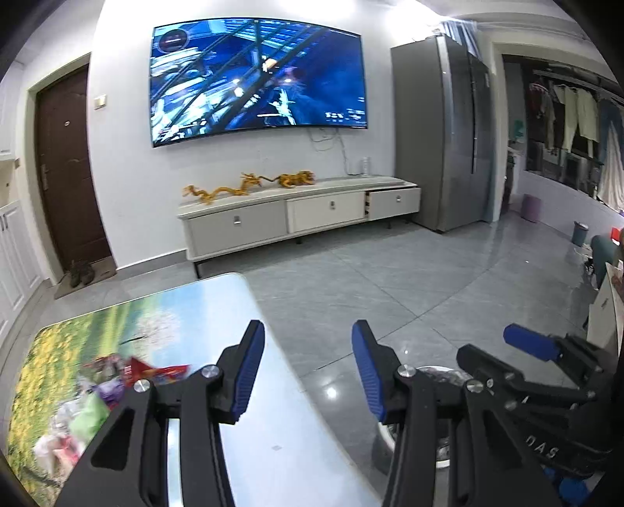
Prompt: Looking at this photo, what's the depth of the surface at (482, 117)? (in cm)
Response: Roughly 146.2 centimeters from the viewpoint.

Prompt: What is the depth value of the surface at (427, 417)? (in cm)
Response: Looks like 5.2 centimeters.

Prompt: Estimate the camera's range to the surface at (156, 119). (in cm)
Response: Around 99.4 centimeters.

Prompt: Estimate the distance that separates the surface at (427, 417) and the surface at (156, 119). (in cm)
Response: It comes to 158.5 centimeters.

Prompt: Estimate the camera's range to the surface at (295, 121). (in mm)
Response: It's 1394 millimeters away.

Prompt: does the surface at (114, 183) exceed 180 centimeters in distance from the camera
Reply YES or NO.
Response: NO

